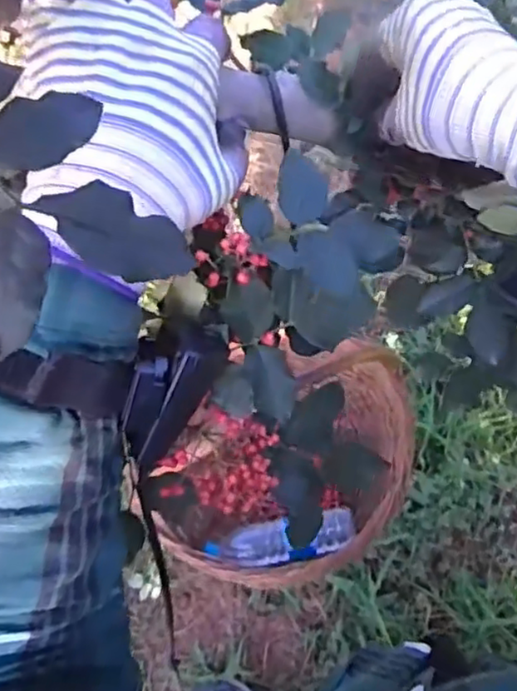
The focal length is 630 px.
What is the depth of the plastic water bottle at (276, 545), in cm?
94.1
